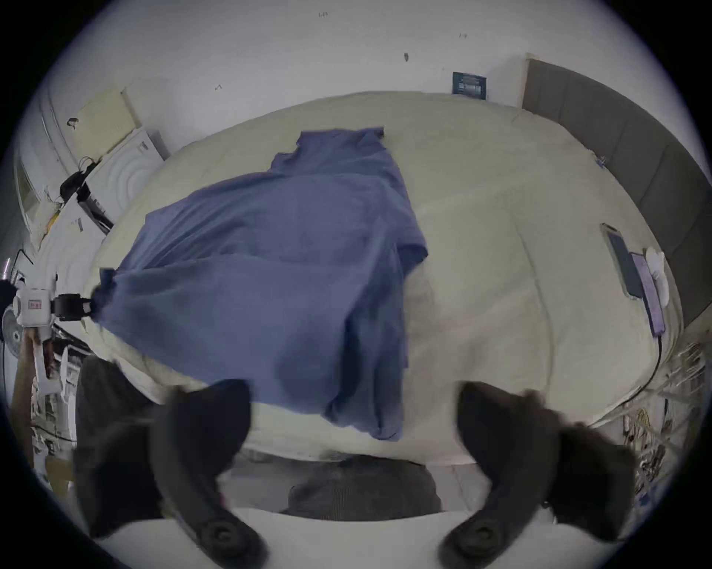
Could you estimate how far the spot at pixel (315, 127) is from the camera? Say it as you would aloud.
sixteen inches
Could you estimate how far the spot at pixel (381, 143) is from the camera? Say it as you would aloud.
twelve inches
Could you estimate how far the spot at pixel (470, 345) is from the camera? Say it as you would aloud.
six inches
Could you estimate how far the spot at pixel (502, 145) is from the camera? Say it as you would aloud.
twelve inches
